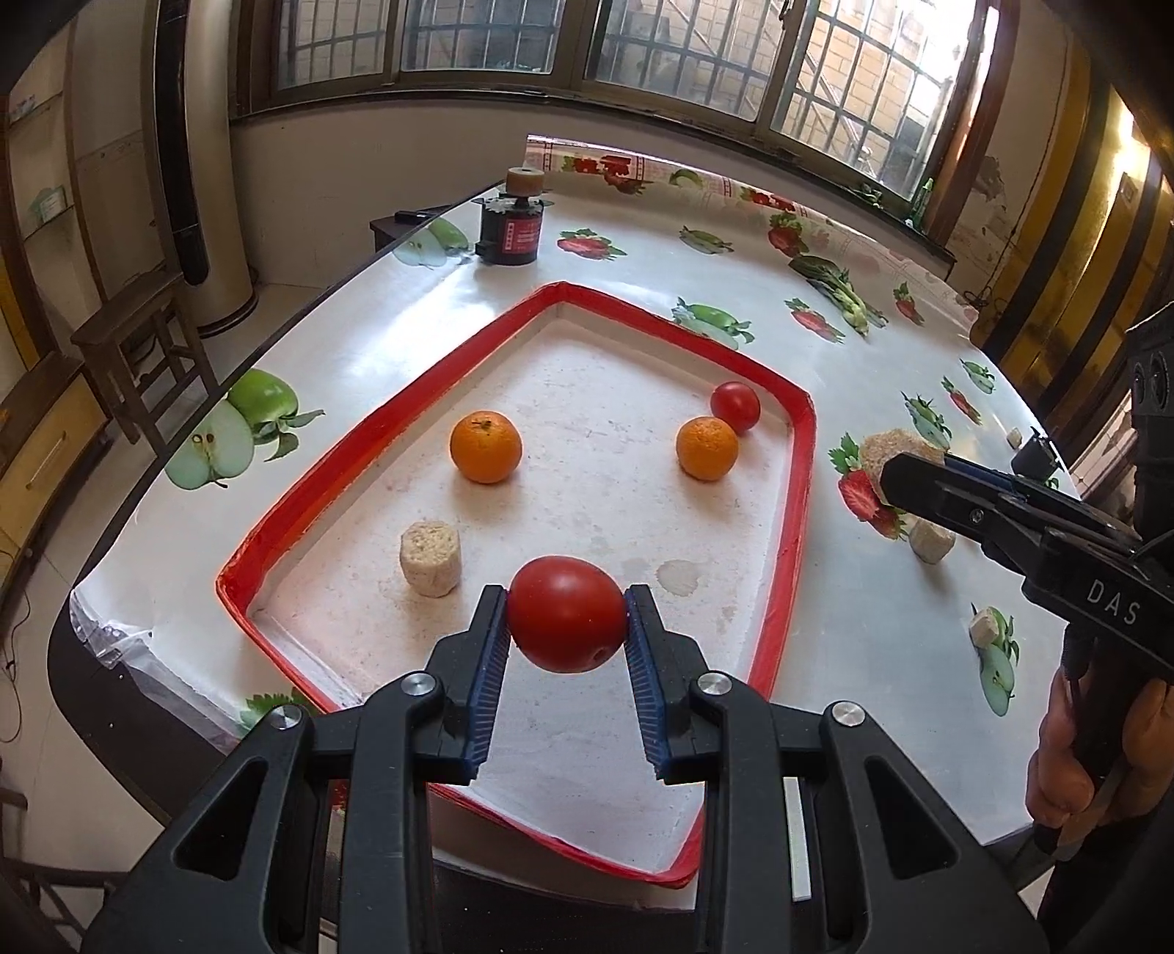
Compared with 1 cm, is the red tomato at x=564, y=607 narrower? Write 1 for yes and 0 for no. Answer: 0
Seen from the camera, does the red-rimmed white tray at x=596, y=382 have to move closer or farther to get over to the red tomato at x=564, y=607? Answer: Closer.
In the frame, which way do you look from the red-rimmed white tray at x=596, y=382 to find the red tomato at x=564, y=607: down or up? Answer: Down.
